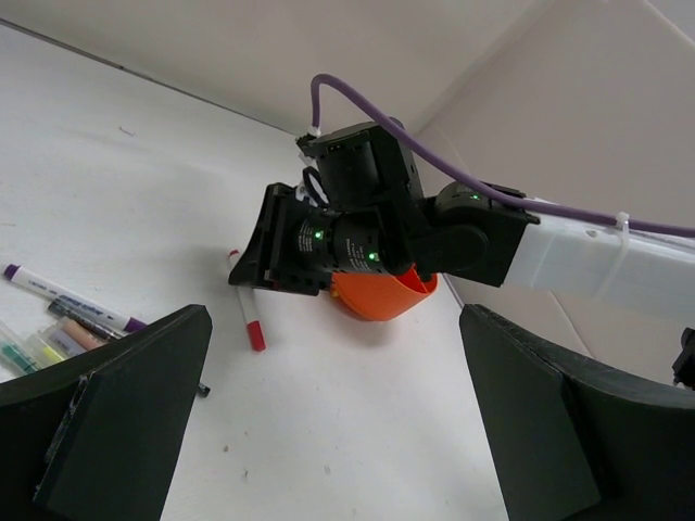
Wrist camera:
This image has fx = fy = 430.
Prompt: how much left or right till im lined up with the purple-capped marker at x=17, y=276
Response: left by 24.4 centimetres

